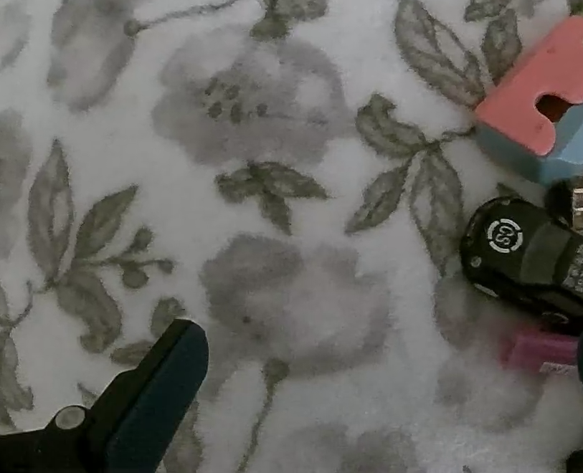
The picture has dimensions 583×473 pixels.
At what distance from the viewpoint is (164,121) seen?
0.522 ft

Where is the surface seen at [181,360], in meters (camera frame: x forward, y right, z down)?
(0.103, -0.028, 0.030)

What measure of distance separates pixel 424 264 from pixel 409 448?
0.220ft

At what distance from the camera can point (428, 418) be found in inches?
5.51

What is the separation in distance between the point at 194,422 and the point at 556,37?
0.197 m

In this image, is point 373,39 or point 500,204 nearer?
point 500,204

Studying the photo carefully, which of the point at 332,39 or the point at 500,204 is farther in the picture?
the point at 332,39

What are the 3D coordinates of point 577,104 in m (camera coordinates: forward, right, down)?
(0.121, 0.095, -0.044)

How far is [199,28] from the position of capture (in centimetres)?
16.2

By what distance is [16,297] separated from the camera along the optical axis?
6.26 inches

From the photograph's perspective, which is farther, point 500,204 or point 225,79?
point 225,79

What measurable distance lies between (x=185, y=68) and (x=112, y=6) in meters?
0.055

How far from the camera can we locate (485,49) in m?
0.151

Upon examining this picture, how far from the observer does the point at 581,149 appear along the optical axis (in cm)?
11.9

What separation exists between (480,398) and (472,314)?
0.031 meters

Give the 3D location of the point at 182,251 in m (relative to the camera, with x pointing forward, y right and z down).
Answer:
(0.154, -0.039, 0.006)

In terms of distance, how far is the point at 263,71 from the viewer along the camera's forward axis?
158mm

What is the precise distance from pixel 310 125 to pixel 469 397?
0.369 ft

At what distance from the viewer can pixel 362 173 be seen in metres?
0.150

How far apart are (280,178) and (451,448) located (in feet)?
0.375

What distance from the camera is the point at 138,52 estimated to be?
0.163m
